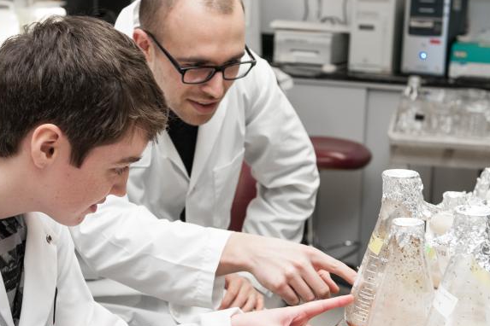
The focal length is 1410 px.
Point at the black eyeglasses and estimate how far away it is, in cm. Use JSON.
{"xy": [208, 69], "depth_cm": 197.3}
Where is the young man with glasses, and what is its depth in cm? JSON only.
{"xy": [201, 154], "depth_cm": 212.2}
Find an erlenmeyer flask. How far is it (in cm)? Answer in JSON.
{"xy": [469, 319], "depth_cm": 158.9}
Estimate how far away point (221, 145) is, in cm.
215.1
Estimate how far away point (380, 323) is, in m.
1.658
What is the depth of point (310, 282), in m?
1.789
